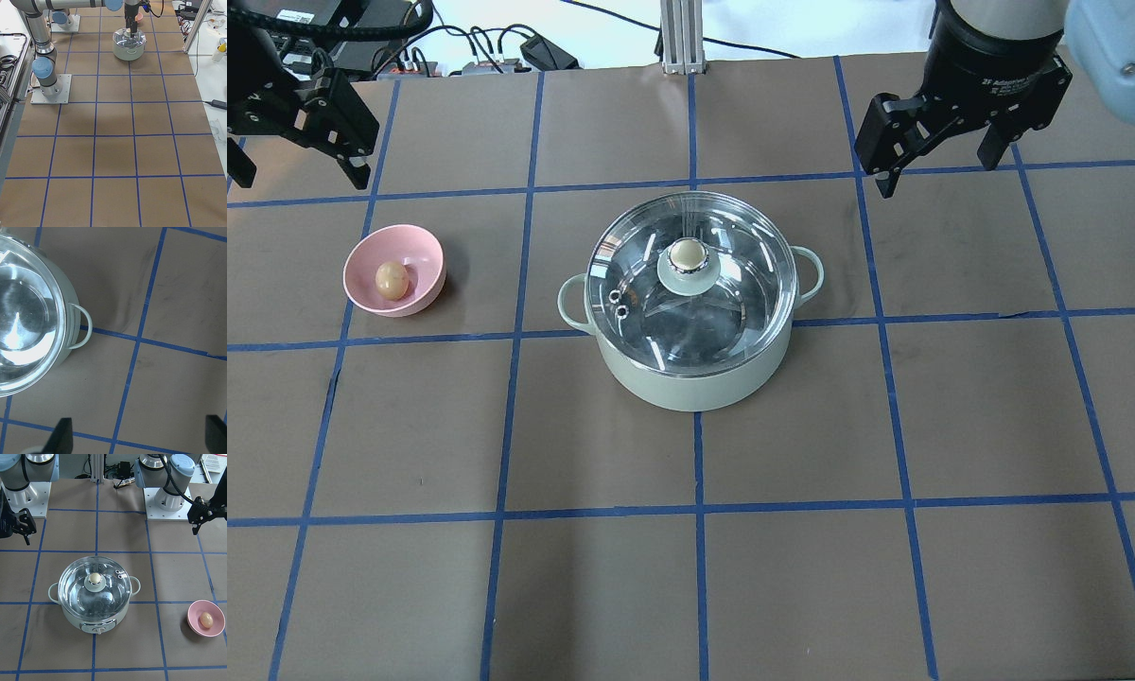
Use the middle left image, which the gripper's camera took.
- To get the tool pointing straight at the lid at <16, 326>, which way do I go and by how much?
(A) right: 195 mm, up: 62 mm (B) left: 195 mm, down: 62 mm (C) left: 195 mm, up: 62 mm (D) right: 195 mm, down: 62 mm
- C
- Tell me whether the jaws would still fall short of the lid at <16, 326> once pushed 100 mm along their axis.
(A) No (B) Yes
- B
